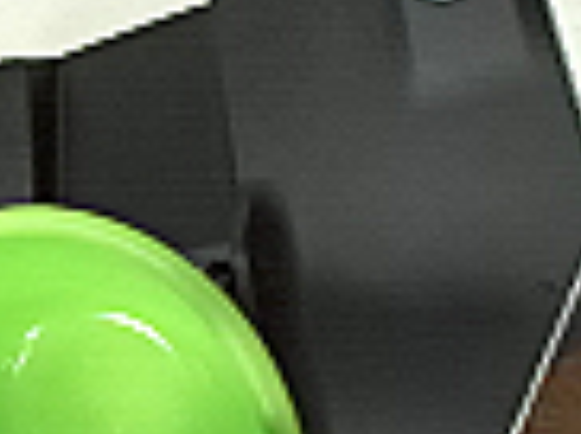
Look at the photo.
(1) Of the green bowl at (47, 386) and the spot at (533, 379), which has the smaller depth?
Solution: The green bowl at (47, 386).
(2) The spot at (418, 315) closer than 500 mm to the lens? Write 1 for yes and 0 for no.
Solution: 1
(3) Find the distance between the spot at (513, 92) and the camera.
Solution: Approx. 406 mm.
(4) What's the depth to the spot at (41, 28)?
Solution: Approx. 821 mm.
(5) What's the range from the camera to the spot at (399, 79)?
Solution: Approx. 424 mm.
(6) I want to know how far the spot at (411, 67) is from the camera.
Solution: Approx. 424 mm.
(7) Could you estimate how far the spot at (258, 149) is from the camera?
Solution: Approx. 433 mm.
